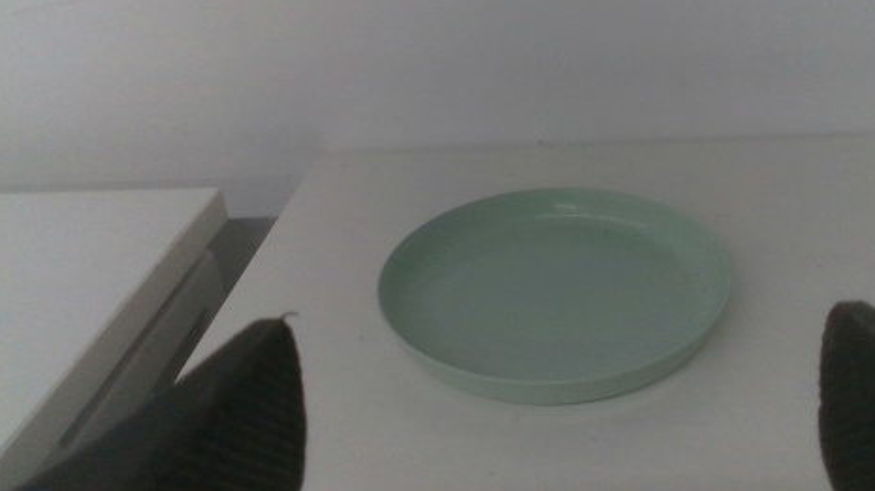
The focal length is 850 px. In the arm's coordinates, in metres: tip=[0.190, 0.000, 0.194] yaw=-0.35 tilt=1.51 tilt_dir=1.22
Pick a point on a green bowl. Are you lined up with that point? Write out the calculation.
Green bowl: at (554, 292)
Spot straight below the gripper: below the picture
Error right in the picture ≈ 0.001 m
Error up in the picture ≈ 0.288 m
Picture right, in the arm's axes = (cos(yaw), sin(yaw)) = (cos(-0.35), sin(-0.35)) = (0.939, -0.343)
Picture up, in the arm's axes = (-sin(yaw), cos(yaw)) = (0.343, 0.939)
Move = error right × picture right + error up × picture up = 0.001 × (0.939, -0.343) + 0.288 × (0.343, 0.939) = (0.100, 0.270) m
New position = tip + move = (0.190, 0.000) + (0.100, 0.270) = (0.290, 0.270) m
Length of the move = √(0.100² + 0.270²) = 0.288 m
Lined up (within 0.02 m)? 0.288 ≥ 0.02, so no
